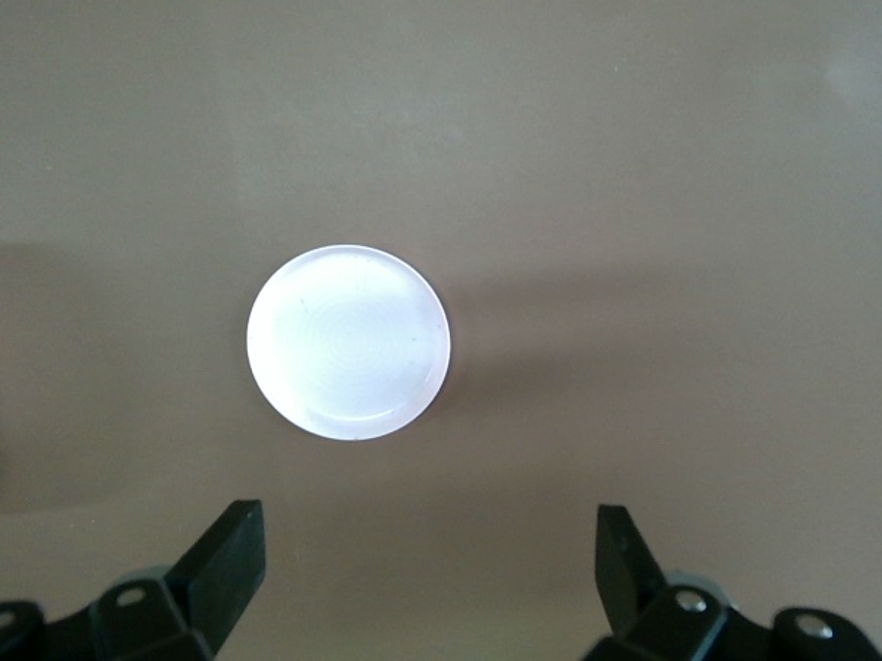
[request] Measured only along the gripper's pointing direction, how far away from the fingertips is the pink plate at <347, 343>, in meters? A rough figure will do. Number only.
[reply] 0.37
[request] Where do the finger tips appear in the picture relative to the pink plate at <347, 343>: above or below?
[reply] below
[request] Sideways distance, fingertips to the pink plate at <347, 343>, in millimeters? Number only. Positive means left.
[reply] +103
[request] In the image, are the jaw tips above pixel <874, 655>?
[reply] yes
